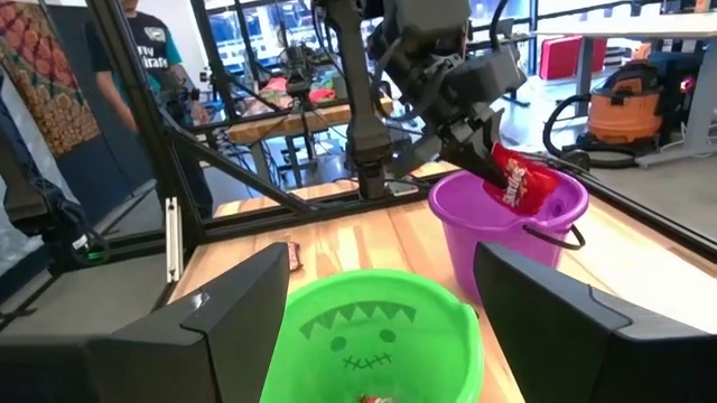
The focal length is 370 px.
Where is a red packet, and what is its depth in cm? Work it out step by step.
Pixel: (533, 180)
Opposite edges: (505, 206), (528, 160)
Size in pixels = √((528 - 505)² + (206 - 160)²) = 51 px
True size ≈ 5.4 cm
Depth = focal length · true size / size in pixels = 370 · 5.4 / 51 = 39.2 cm
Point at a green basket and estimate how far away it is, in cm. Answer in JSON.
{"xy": [379, 335], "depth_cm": 33.1}
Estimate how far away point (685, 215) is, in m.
1.91
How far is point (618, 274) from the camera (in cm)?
45.0
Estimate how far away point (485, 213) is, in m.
0.48
